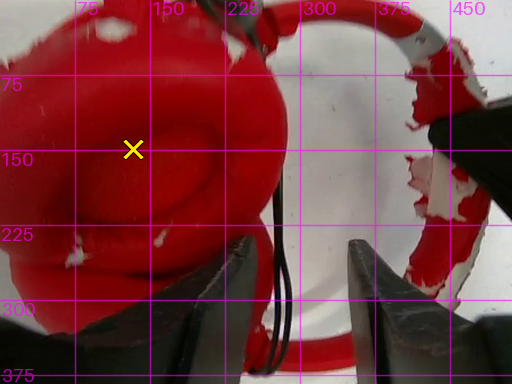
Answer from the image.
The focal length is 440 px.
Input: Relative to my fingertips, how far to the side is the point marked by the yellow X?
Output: 0.042 m to the left.
